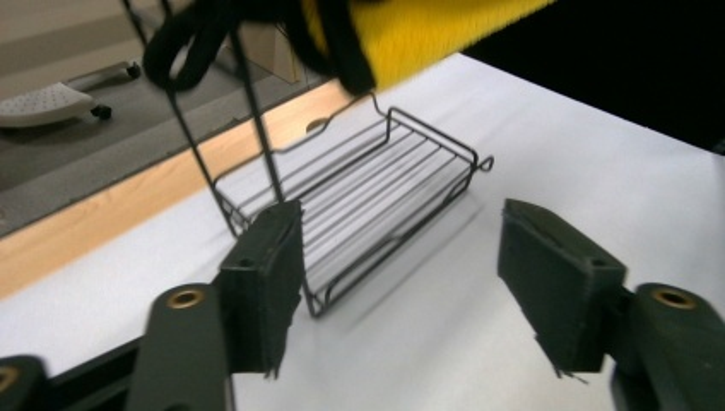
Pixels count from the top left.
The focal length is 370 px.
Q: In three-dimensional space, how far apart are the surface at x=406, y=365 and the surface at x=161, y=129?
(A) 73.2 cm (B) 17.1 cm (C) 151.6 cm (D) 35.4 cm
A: (C) 151.6 cm
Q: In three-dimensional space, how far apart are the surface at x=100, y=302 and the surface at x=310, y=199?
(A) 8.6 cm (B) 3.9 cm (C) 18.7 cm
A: (C) 18.7 cm
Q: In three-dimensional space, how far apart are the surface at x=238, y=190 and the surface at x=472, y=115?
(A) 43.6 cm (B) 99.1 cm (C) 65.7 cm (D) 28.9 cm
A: (D) 28.9 cm
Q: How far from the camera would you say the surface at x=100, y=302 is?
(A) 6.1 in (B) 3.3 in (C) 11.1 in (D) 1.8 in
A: (C) 11.1 in
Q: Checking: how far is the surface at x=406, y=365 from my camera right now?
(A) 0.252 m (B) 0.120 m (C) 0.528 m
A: (A) 0.252 m
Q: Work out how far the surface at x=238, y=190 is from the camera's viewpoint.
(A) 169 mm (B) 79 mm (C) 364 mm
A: (C) 364 mm
